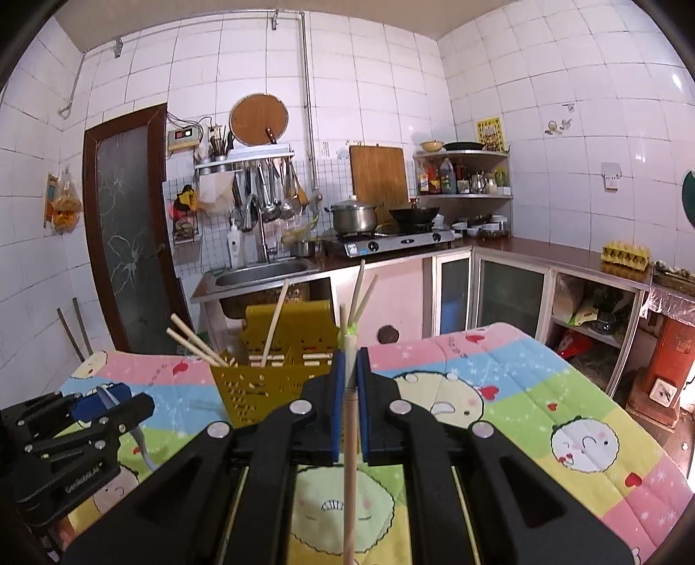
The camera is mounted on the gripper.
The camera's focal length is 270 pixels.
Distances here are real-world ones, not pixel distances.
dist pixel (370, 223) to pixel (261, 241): 0.65 m
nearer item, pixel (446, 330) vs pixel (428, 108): Pixel (446, 330)
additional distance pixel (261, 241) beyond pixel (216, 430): 1.45 m
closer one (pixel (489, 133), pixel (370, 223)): Pixel (370, 223)
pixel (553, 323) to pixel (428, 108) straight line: 1.89 m
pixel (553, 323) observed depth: 1.11 m
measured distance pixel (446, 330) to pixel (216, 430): 1.67 m
